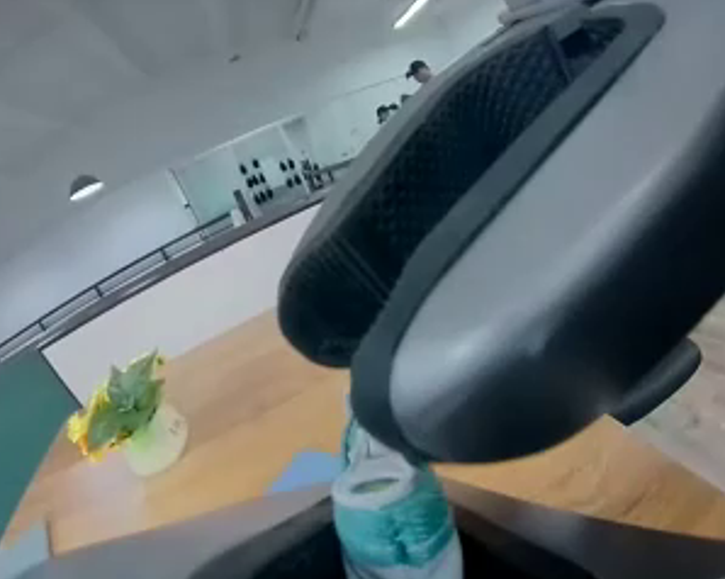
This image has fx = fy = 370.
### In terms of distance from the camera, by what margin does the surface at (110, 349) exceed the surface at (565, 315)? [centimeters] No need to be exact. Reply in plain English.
The extra depth of the surface at (110, 349) over the surface at (565, 315) is 85 cm.

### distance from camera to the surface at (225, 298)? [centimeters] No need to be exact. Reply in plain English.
The surface at (225, 298) appears at a camera distance of 95 cm.

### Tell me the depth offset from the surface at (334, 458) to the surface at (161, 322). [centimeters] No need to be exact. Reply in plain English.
The extra depth of the surface at (161, 322) over the surface at (334, 458) is 51 cm.

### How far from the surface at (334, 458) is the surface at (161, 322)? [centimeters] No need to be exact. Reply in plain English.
The distance of the surface at (161, 322) from the surface at (334, 458) is about 72 cm.

